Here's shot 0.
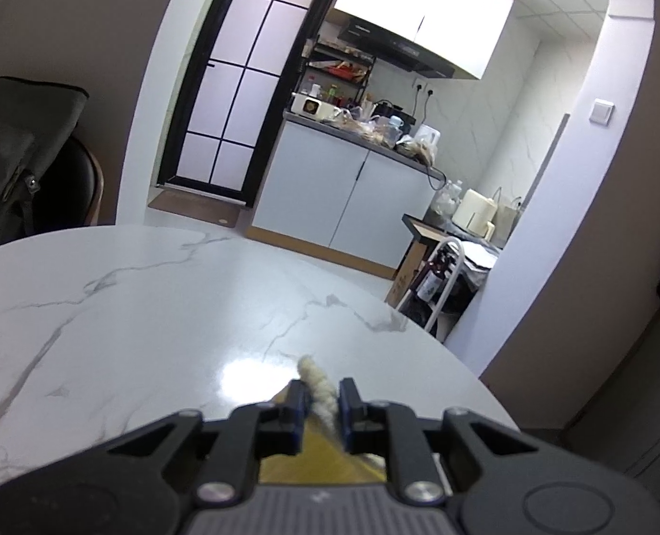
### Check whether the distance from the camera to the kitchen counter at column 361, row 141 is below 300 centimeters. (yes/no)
yes

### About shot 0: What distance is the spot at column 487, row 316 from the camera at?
113 centimeters

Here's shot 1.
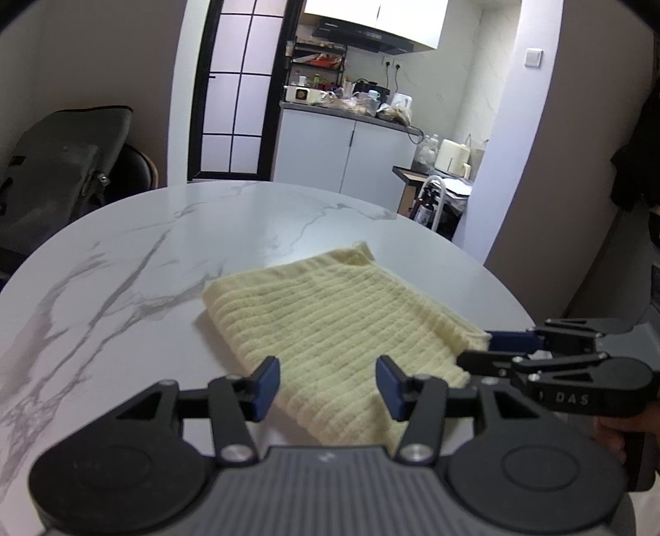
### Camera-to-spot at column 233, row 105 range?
203 centimeters

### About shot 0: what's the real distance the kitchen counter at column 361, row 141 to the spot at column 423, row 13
91 centimeters

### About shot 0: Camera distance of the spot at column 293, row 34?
196 centimeters

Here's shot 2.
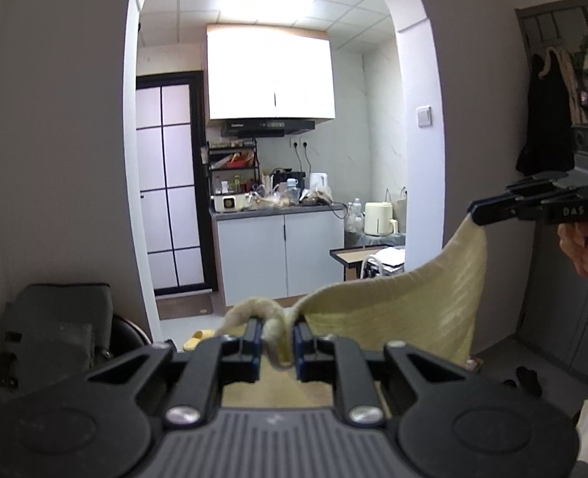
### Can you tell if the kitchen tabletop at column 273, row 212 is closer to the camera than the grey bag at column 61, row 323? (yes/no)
no

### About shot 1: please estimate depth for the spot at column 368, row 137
186 centimeters

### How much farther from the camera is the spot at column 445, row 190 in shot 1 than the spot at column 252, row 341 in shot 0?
94 centimeters

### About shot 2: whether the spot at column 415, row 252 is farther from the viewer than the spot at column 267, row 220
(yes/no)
no

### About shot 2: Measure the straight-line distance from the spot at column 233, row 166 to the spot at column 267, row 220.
61 centimeters

